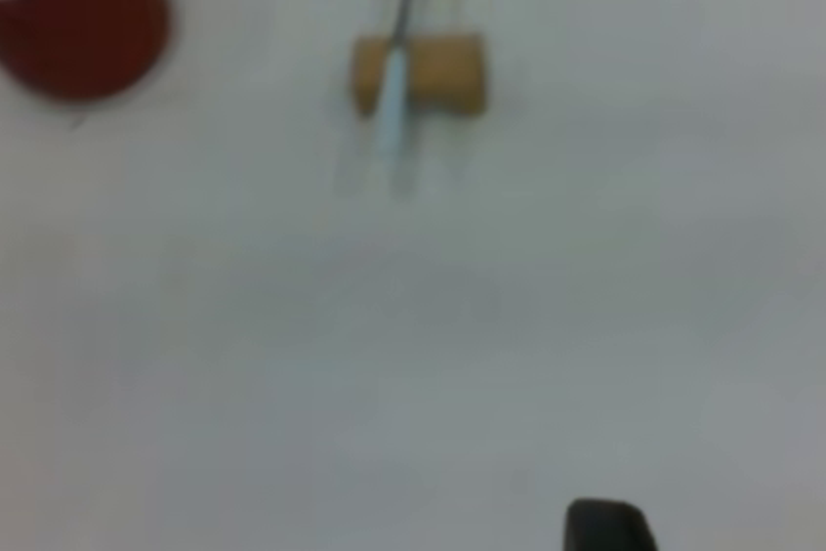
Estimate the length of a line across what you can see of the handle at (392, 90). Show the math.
Physical size ≈ 5.0 cm
Edges: (386, 155), (397, 46)
Size in the image = √((397 - 386)² + (155 - 46)²) = 110 px
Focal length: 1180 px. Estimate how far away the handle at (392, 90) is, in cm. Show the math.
Distance from the camera = focal length × physical size / size in the image = 1180 × 5.0 / 110 = 53.6 cm
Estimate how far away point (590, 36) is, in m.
0.558
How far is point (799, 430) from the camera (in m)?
0.464
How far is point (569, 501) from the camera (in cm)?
46.6
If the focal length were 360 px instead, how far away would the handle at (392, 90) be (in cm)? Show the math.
Distance from the camera = focal length × physical size / size in the image = 360 × 5.0 / 110 = 16.4 cm
